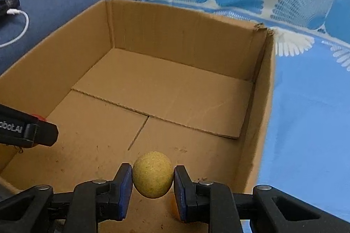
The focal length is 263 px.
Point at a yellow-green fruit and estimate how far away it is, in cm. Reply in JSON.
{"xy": [153, 174], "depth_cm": 13.3}
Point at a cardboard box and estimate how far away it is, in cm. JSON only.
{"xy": [184, 33], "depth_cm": 39.9}
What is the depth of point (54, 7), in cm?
40.1
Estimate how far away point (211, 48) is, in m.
0.394
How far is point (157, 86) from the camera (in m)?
0.400
